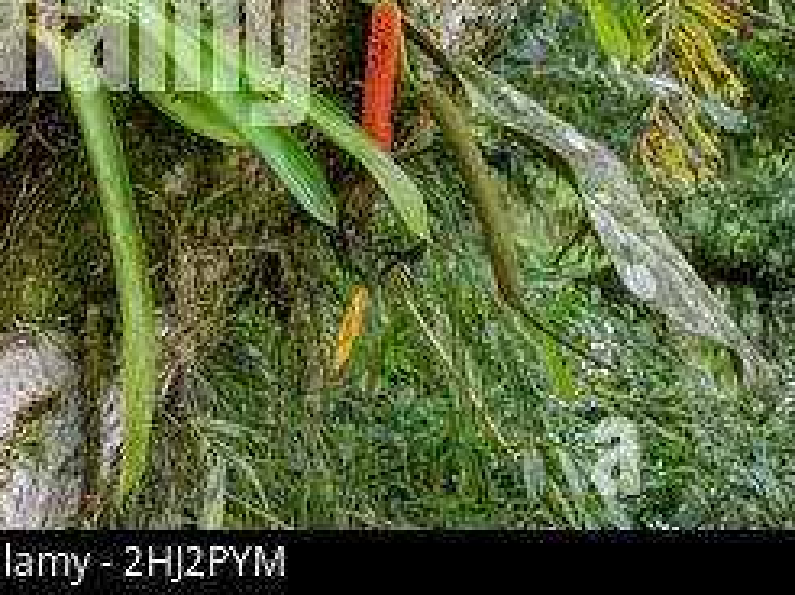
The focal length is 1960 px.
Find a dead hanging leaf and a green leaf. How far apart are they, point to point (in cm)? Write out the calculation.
Dead hanging leaf: at (622, 221), depth ≈ 181.9 cm
Green leaf: at (121, 257), depth ≈ 170.6 cm
Difference in the image plane ≈ 46.4 cm
Depth difference = 181.9 - 170.6 = 11.3 cm
Straight-line distance = √(difference in the image plane² + depth difference²) = √(46.4² + 11.3²) = 47.8 cm
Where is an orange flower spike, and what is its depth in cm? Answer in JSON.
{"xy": [382, 72], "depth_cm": 183.2}
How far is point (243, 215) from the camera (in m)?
1.847
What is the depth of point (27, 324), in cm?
176.0
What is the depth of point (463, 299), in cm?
202.1
